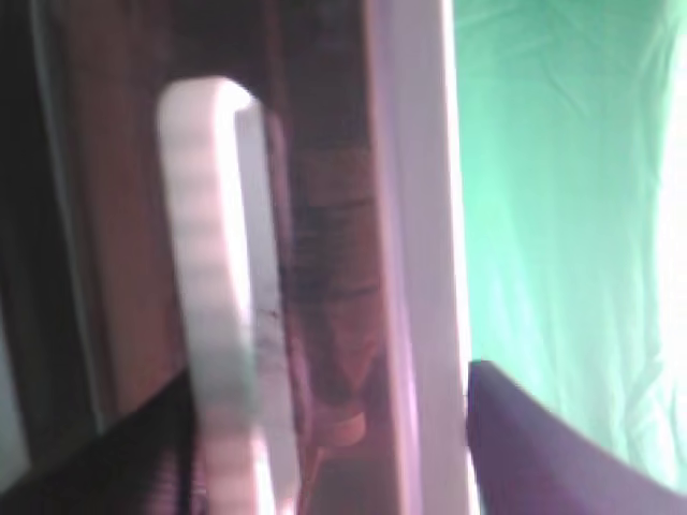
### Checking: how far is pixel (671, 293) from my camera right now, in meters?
0.339 meters

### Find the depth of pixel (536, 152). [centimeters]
33.3 centimeters

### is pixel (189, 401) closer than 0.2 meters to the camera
Yes

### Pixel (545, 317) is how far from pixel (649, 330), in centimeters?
6.5 centimeters

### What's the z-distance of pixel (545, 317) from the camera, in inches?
13.9 inches

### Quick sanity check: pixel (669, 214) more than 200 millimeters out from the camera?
Yes

